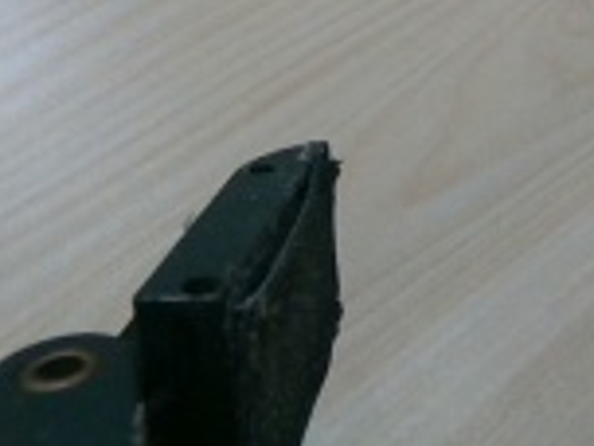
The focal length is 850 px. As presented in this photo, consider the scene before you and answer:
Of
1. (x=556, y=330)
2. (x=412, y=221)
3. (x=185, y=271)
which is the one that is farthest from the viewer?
(x=412, y=221)

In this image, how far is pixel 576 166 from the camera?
0.208 metres

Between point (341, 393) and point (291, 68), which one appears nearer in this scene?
point (341, 393)

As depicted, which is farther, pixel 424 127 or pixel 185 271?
pixel 424 127

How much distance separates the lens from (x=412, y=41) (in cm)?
24.4

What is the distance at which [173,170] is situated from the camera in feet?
0.756

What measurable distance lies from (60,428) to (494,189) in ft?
0.513

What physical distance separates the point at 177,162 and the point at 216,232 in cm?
15.0

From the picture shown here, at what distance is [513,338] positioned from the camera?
185mm

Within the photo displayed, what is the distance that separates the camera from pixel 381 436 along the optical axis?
0.179 m

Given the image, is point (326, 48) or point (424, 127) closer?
point (424, 127)

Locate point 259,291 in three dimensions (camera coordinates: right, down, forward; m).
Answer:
(-0.003, 0.006, 0.077)

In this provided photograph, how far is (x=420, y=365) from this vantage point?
0.186m

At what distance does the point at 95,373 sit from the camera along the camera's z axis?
7.4 centimetres

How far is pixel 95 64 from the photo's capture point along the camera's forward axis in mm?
259

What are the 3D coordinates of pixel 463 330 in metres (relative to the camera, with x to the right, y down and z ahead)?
(0.037, 0.024, 0.188)

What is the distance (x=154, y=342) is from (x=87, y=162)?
0.552ft

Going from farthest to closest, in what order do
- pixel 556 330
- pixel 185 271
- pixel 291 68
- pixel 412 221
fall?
pixel 291 68
pixel 412 221
pixel 556 330
pixel 185 271

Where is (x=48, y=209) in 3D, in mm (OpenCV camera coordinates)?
(-59, -4, 230)

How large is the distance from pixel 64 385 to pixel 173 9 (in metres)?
0.211

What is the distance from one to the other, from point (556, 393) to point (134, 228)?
10.9 centimetres

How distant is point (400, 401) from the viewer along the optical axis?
182 millimetres
